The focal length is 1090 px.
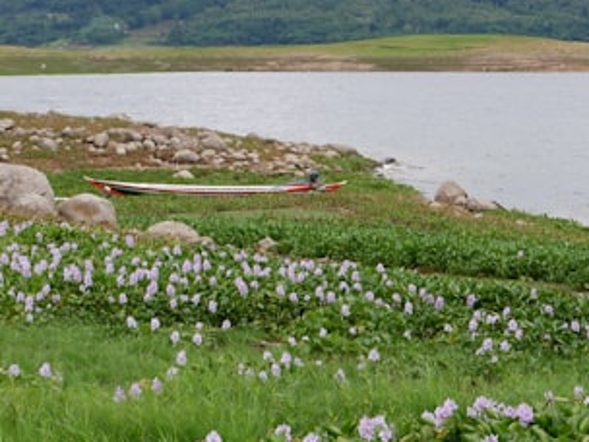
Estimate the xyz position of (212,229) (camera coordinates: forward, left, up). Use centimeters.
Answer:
(2551, 183, -18)

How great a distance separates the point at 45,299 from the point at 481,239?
12.0 metres

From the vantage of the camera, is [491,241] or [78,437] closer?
[78,437]

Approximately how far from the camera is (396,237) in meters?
24.2

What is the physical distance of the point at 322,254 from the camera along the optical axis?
22.7 meters

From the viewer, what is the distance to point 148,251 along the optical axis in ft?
60.0

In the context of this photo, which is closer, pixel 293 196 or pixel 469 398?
pixel 469 398

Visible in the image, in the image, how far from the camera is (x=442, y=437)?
8.23 meters

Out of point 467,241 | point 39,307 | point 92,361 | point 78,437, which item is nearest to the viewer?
point 78,437

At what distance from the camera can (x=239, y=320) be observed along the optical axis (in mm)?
14977

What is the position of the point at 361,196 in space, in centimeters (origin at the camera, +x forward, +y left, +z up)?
(3628, -228, 81)

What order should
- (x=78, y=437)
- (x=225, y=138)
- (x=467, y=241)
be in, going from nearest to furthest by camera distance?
(x=78, y=437), (x=467, y=241), (x=225, y=138)

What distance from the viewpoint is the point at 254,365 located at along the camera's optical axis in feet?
39.3

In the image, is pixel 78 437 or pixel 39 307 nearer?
pixel 78 437

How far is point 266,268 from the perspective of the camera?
1713 centimetres

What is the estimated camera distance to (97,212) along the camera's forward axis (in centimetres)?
2654

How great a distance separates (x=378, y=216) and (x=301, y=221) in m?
4.30

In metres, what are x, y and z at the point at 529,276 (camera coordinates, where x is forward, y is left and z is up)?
(21.13, -4.65, -1.10)

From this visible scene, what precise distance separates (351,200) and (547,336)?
21046 mm

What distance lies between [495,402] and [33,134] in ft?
140

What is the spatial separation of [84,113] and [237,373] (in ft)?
231

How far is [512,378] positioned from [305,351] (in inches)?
99.7

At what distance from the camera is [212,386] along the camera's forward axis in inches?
408
